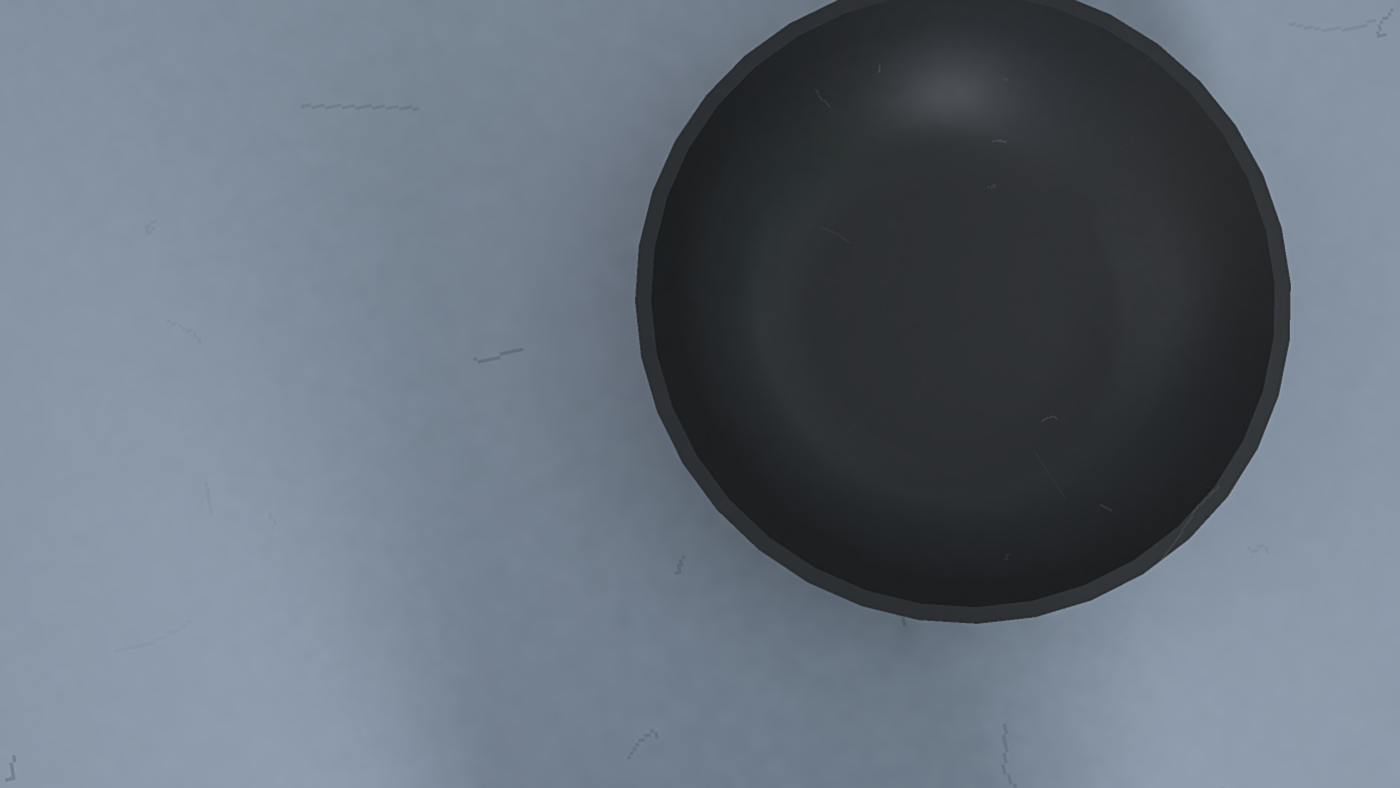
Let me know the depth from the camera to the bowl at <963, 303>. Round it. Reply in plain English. Seen from the camera, the bowl at <963, 303> lies at a depth of 11 inches.
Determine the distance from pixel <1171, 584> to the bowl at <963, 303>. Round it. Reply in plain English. From pixel <1171, 584> to the bowl at <963, 303> it is 3 inches.
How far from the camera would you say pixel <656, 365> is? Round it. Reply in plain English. Looking through the camera, pixel <656, 365> is about 10 inches away.
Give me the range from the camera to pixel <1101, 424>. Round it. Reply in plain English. Seen from the camera, pixel <1101, 424> lies at a depth of 11 inches.
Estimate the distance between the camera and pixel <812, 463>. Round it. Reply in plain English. The camera is separated from pixel <812, 463> by 11 inches.
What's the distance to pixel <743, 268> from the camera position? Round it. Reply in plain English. Along the camera's viewing axis, pixel <743, 268> is 11 inches out.
